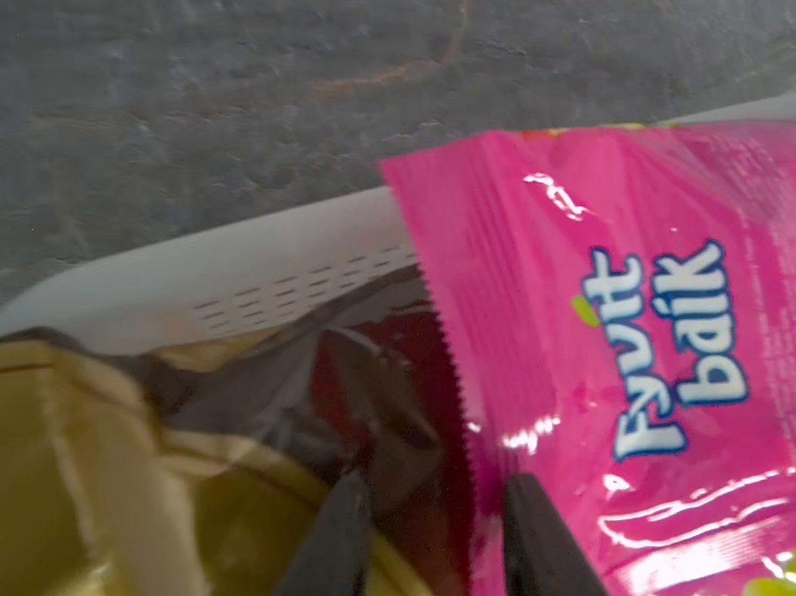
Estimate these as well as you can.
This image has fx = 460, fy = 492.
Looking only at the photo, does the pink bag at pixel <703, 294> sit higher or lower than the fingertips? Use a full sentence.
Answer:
The pink bag at pixel <703, 294> is higher in the photo.
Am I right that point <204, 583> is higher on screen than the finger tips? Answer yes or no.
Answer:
No.
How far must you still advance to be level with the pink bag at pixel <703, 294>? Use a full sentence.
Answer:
The approach-axis offset between the TCP and the pink bag at pixel <703, 294> is 4 cm.
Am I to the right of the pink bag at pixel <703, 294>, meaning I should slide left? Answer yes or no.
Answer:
no
